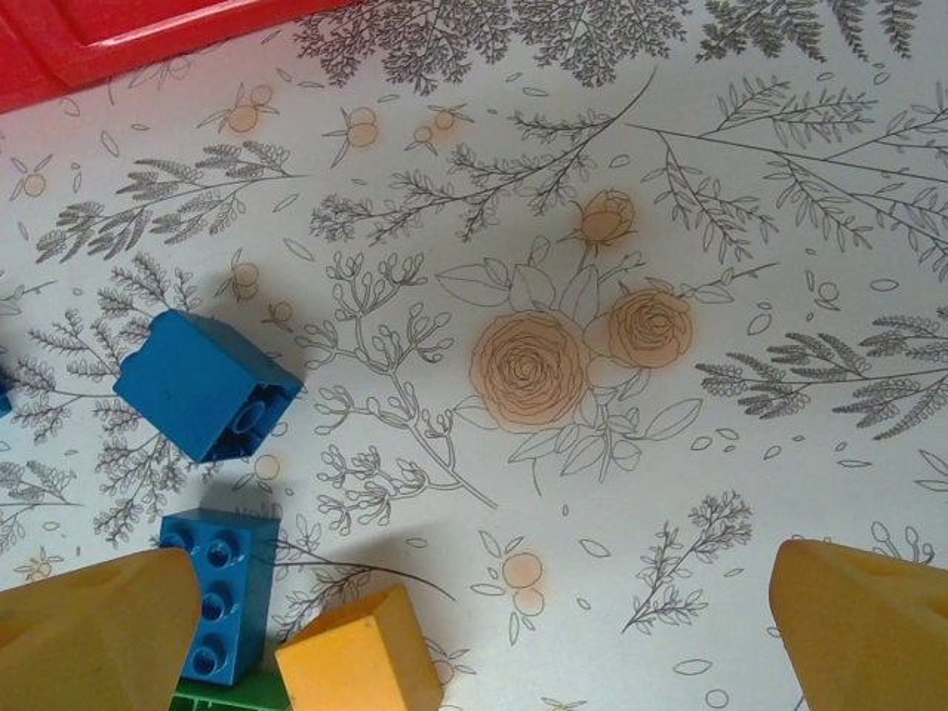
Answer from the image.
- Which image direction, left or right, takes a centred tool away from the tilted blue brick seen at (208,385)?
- Right.
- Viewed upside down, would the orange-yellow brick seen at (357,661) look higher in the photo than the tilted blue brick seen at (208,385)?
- Yes.
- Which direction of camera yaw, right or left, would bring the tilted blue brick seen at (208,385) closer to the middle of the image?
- Left.
